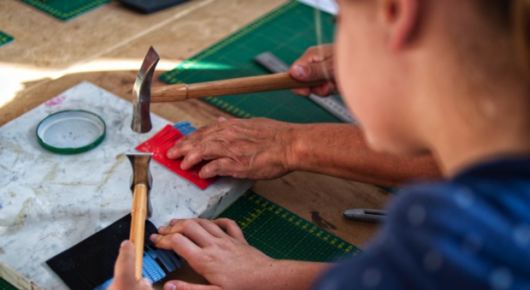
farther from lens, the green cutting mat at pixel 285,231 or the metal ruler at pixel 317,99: metal ruler
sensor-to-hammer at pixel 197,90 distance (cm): 140
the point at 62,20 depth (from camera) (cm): 171
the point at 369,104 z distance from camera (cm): 91
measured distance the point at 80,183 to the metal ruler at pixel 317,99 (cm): 43
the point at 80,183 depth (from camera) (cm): 132
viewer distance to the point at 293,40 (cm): 174
